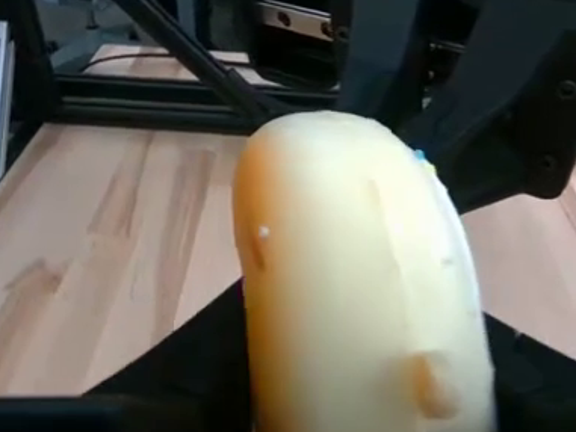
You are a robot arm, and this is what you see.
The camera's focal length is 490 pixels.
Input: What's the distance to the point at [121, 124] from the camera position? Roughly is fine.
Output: approximately 51 centimeters
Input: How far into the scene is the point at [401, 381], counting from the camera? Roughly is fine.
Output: approximately 6 centimeters
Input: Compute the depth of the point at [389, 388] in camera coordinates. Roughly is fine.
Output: approximately 6 centimeters
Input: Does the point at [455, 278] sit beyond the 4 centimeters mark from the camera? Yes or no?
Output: yes
